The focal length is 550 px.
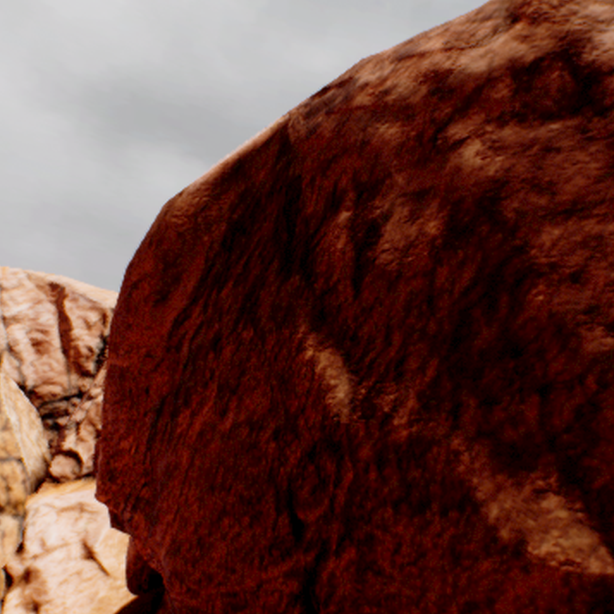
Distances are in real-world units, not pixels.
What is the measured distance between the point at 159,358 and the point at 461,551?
4.67 meters

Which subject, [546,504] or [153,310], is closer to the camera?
[546,504]

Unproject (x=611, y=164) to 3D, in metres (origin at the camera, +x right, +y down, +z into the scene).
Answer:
(2.34, -1.08, 4.30)

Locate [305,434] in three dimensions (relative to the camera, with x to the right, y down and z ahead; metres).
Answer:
(-0.02, 1.21, 5.11)

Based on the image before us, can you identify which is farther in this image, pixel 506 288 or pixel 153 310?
pixel 153 310

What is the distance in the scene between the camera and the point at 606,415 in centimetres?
363

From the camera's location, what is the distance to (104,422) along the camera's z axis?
28.9 feet

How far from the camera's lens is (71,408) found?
3904cm

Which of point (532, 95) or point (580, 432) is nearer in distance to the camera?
point (580, 432)

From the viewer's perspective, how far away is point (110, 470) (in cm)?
862

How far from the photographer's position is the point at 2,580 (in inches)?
901

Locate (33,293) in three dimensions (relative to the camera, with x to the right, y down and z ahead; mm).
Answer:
(-22038, -947, 44840)

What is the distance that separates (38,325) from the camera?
140ft

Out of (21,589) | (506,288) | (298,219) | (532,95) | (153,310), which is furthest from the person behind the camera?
(21,589)

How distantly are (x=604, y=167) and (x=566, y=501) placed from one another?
254 cm

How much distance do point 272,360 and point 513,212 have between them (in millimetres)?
2657

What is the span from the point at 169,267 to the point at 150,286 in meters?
0.35

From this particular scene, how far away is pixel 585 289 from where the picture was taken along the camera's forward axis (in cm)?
396

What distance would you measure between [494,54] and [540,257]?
2.23 meters

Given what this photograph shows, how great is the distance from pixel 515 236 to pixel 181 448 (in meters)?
4.47

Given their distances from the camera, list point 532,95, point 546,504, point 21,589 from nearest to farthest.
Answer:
1. point 546,504
2. point 532,95
3. point 21,589

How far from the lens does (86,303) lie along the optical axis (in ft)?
137

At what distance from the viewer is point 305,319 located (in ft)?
17.8
